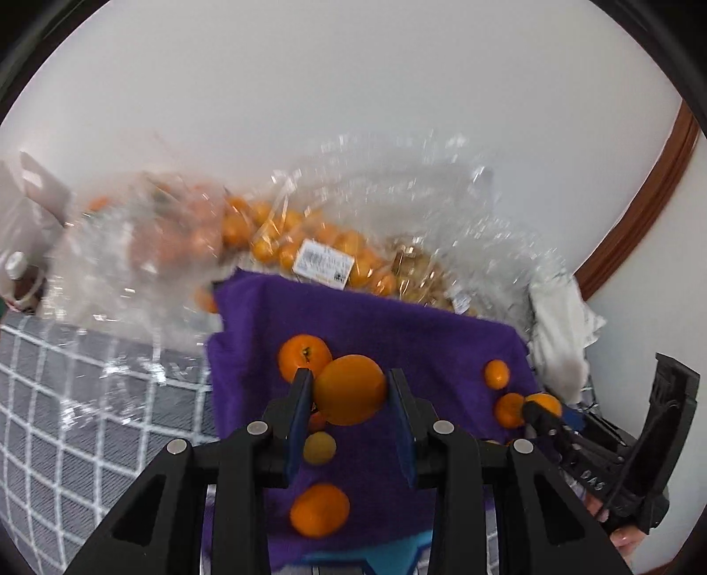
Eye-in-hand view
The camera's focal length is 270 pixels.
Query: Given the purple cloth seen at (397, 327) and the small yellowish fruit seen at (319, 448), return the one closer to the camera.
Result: the small yellowish fruit
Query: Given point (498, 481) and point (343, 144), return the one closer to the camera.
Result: point (498, 481)
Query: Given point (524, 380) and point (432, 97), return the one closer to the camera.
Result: point (432, 97)
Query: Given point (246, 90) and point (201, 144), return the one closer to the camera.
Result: point (246, 90)
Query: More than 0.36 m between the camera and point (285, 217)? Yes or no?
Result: no
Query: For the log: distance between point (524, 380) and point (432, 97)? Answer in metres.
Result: 0.363 m
